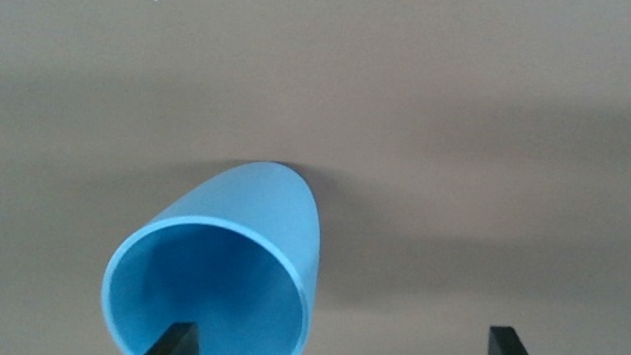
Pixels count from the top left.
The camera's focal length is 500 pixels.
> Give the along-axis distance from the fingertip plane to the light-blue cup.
Around 97 mm.
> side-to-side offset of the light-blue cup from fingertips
Left 70 mm.
